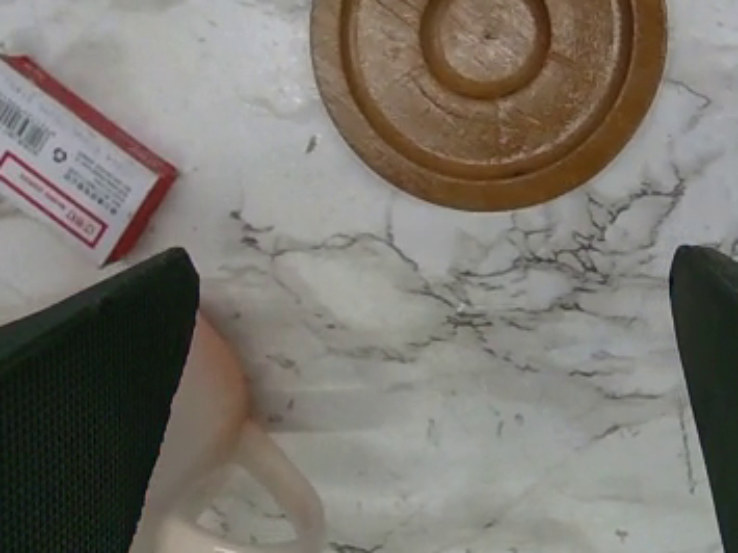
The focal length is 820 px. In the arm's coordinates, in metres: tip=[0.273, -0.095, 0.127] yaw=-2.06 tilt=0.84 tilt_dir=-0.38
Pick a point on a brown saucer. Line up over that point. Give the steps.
Brown saucer: at (487, 40)
Where the gripper would land: (488, 209)
Error right in the image ≈ 0.000 m
Error up in the image ≈ 0.052 m
Image right, in the arm's axes = (cos(yaw), sin(yaw)) = (cos(-2.06), sin(-2.06)) = (-0.470, -0.883)
Image up, in the arm's axes = (-sin(yaw), cos(yaw)) = (0.883, -0.470)
Move = error right × image right + error up × image up = 0.000 × (-0.470, -0.883) + 0.052 × (0.883, -0.470) = (0.046, -0.024) m
Target = tip + move = (0.273, -0.095) + (0.046, -0.024) = (0.319, -0.119) m
Distance to move = √(0.046² + (-0.024)²) = 0.052 m
Lined up before the move (within 0.02 m)? 0.052 ≥ 0.02, so no
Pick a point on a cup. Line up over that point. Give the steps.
Cup: at (213, 435)
Where the gripper would land: (488, 209)
Error right in the image ≈ -0.080 m
Error up in the image ≈ -0.065 m
Image right, in the arm's axes = (cos(yaw), sin(yaw)) = (cos(-2.06), sin(-2.06)) = (-0.470, -0.883)
Image up, in the arm's axes = (-sin(yaw), cos(yaw)) = (0.883, -0.470)
Move = error right × image right + error up × image up = -0.080 × (-0.470, -0.883) + (-0.065) × (0.883, -0.470) = (-0.020, 0.101) m
Target = tip + move = (0.273, -0.095) + (-0.020, 0.101) = (0.253, 0.006) m
Distance to move = √((-0.020)² + 0.101²) = 0.103 m
Lined up before the move (within 0.02 m)? 0.103 ≥ 0.02, so no
